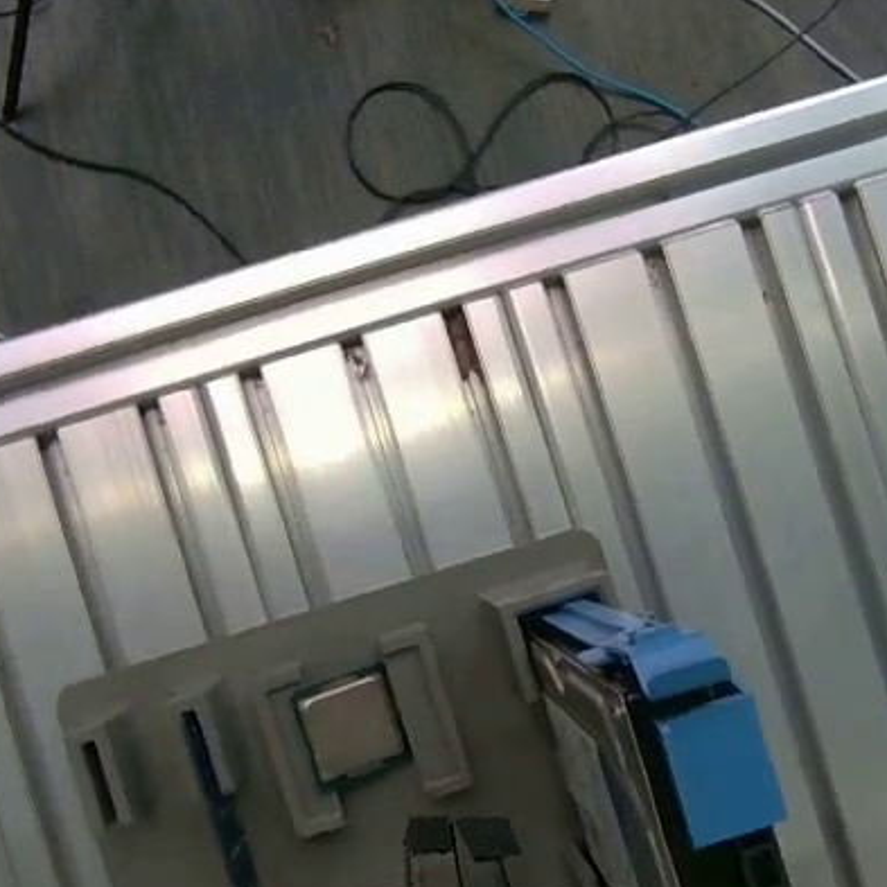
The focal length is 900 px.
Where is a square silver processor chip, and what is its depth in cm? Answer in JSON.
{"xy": [350, 727], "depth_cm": 31.7}
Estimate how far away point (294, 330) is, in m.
0.338
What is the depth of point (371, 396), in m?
0.346
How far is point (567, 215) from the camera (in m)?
0.344
